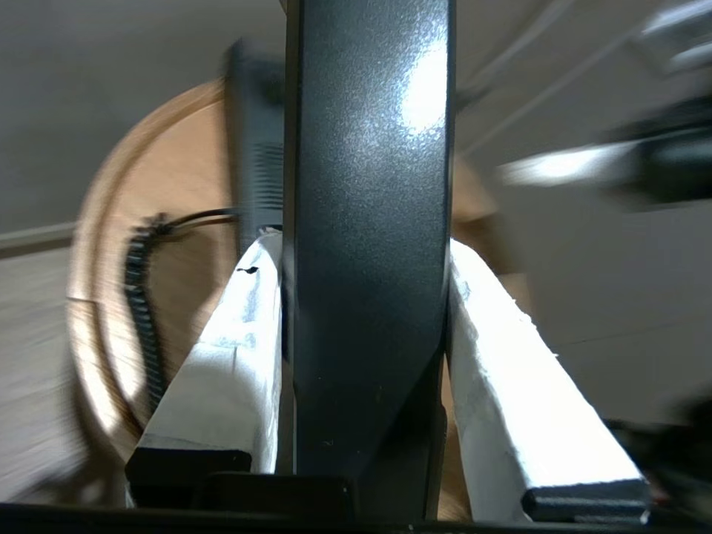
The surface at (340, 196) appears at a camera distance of 4.2 inches.
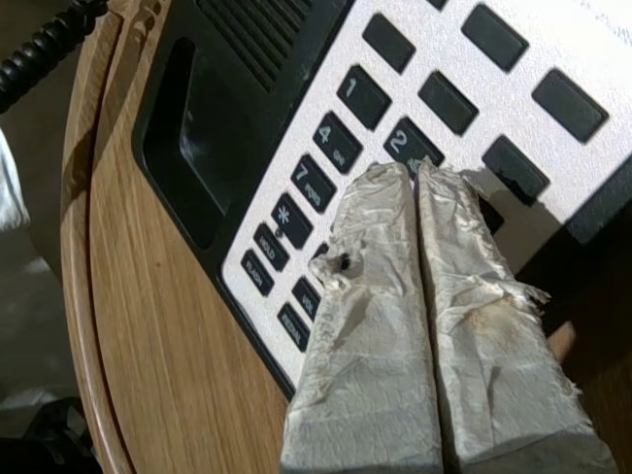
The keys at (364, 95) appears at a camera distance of 6.1 inches.
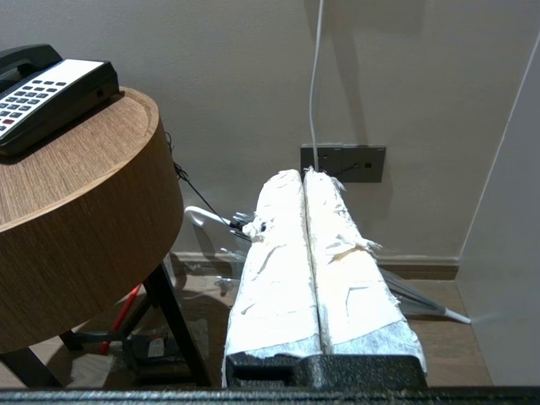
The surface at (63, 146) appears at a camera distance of 17.7 inches.
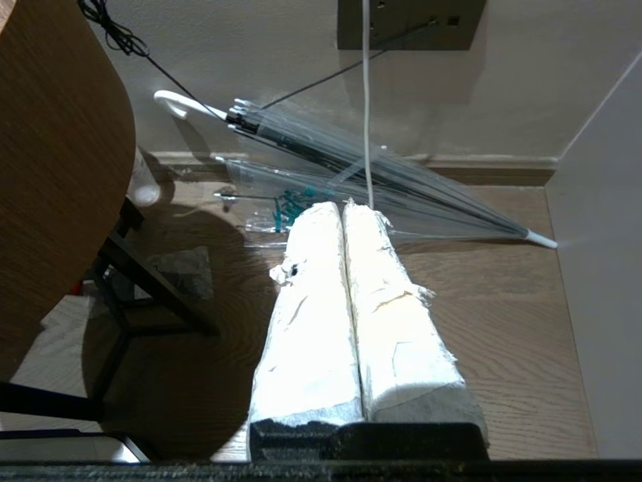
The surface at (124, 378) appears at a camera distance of 28.5 inches.
